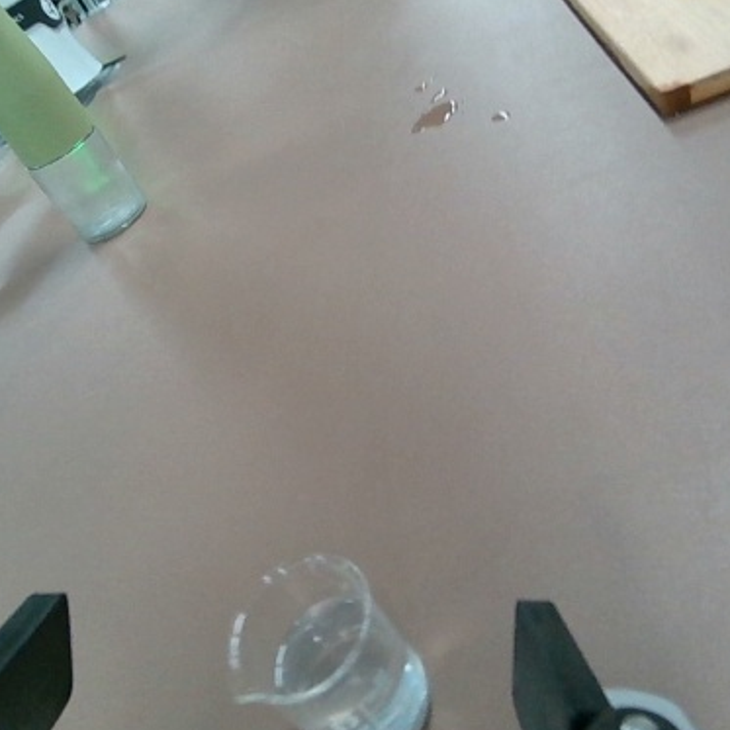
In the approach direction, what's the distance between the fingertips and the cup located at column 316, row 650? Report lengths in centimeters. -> 9.2 cm more.
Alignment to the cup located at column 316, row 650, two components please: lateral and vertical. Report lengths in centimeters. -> It needs 0.0 cm to the right and 5.9 cm down.
